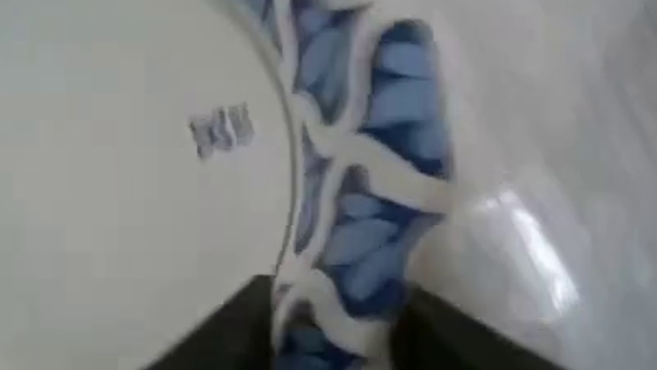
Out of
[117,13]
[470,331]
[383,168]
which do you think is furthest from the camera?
[117,13]

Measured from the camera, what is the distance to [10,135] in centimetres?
12.6

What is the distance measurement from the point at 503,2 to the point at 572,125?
40 millimetres

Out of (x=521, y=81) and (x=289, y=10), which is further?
(x=521, y=81)

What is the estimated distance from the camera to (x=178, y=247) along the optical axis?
12.2 centimetres

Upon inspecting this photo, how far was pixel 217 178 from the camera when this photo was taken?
0.123 metres

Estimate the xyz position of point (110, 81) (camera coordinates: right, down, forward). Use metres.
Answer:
(-0.054, -0.025, 0.127)

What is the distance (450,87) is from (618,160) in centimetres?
4.5

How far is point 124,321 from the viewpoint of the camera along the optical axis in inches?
4.75

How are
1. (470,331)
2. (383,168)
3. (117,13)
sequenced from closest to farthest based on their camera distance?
(470,331), (383,168), (117,13)

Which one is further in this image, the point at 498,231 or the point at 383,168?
the point at 498,231

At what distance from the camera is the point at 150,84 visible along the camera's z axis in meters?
0.127

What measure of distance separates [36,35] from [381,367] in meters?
0.117

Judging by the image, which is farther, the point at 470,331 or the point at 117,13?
the point at 117,13

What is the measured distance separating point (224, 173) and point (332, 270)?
37mm

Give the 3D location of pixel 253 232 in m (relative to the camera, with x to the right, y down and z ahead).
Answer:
(-0.017, 0.011, 0.120)

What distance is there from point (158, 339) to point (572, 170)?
11.1cm

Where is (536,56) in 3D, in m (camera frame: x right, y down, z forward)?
(0.055, -0.034, 0.150)

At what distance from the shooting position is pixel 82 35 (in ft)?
0.420

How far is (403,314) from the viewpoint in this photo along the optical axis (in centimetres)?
9.4

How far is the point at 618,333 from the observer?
5.10 inches

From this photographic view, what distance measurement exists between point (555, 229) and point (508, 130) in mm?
28

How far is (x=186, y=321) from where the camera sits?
0.121 meters
